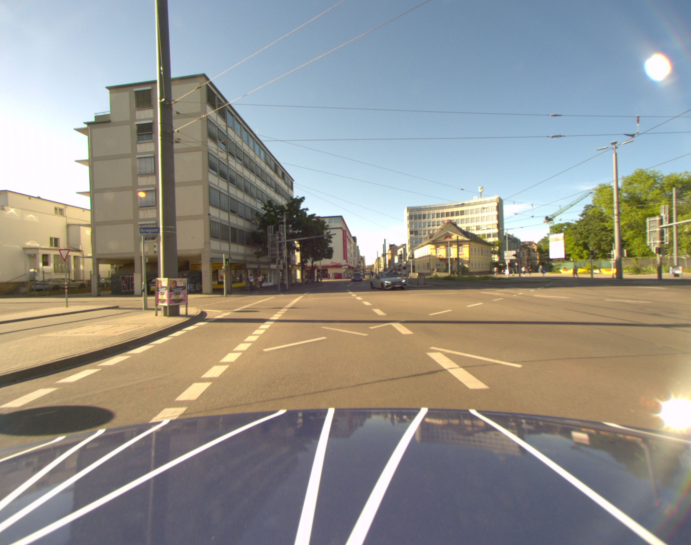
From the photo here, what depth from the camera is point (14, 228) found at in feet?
93.0

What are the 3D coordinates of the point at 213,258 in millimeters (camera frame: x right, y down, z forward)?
(-12057, -1237, 24409)

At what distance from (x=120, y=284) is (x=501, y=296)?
33116mm

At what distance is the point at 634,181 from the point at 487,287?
6320cm

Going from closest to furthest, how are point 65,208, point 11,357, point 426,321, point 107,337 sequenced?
point 11,357 < point 107,337 < point 426,321 < point 65,208

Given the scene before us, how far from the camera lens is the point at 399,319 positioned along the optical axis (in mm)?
9420

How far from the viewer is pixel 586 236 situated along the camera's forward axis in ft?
245

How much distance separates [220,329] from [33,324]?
809 centimetres

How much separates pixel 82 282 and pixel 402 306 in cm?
3845

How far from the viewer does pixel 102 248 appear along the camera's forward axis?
2469cm

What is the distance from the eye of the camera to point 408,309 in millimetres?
11787

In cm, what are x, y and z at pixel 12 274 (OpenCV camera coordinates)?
(-3624, 27, 2806)

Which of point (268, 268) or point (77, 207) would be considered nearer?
point (268, 268)

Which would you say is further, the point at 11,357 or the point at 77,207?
the point at 77,207

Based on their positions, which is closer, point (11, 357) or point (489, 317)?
point (11, 357)

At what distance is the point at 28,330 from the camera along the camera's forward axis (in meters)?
8.26

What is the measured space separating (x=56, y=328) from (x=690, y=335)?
57.4 feet

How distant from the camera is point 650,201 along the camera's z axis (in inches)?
2656

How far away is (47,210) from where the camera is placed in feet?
104

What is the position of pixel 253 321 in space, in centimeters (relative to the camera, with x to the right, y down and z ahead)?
(-311, 165, 909)

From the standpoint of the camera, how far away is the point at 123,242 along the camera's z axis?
2453 cm

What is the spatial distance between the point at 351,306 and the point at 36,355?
10.3 meters

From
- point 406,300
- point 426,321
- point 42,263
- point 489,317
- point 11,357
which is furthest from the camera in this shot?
point 42,263
